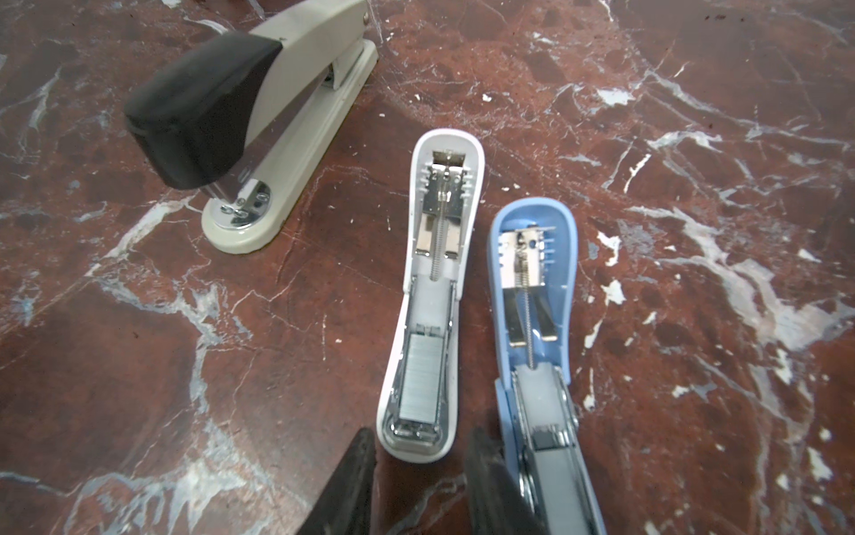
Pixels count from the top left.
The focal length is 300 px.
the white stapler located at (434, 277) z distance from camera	5 inches
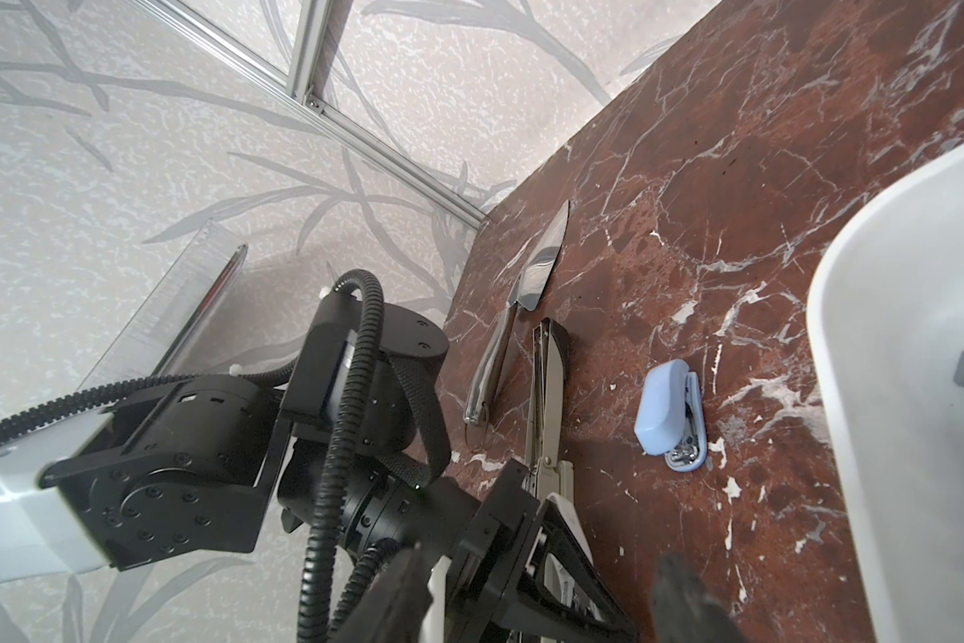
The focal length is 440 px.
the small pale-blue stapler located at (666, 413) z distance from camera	10 inches
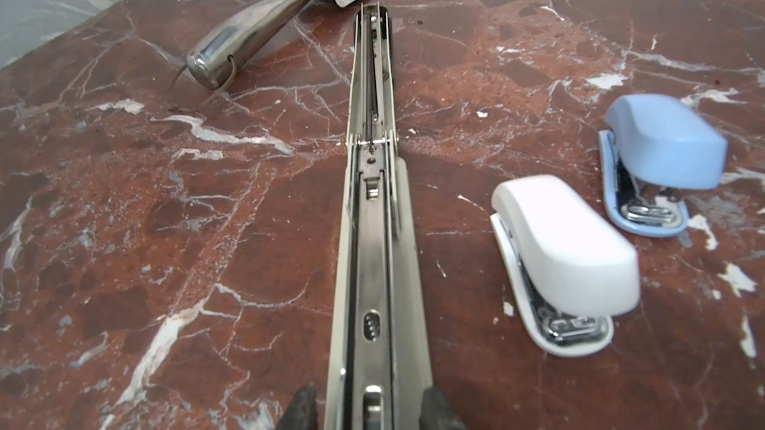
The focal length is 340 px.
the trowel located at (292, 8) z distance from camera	11 inches
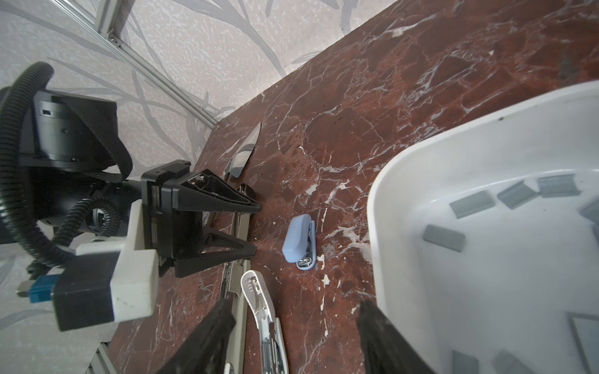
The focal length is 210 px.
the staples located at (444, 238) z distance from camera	7 inches
